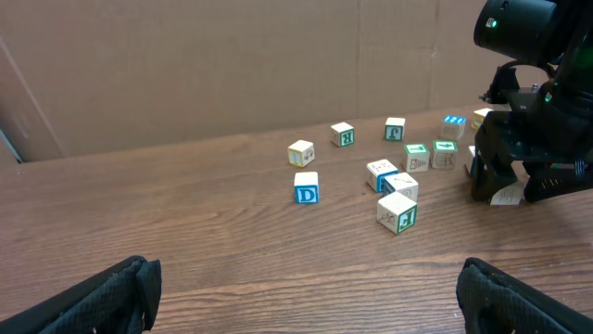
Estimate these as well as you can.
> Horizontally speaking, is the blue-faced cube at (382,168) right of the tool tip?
yes
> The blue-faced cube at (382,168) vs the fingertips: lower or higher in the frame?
higher
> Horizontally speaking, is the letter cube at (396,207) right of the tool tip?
yes
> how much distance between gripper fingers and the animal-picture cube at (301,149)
roughly 37.2 cm
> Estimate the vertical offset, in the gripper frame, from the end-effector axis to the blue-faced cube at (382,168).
down 10.2 cm
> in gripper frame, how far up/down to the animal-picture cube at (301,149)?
down 10.7 cm
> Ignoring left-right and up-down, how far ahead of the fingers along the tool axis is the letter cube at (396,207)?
roughly 20.3 cm
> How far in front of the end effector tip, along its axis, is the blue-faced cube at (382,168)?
roughly 28.3 cm
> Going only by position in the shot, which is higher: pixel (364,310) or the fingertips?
the fingertips
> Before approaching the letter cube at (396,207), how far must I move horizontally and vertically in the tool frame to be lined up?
right 10.7 cm / down 10.9 cm
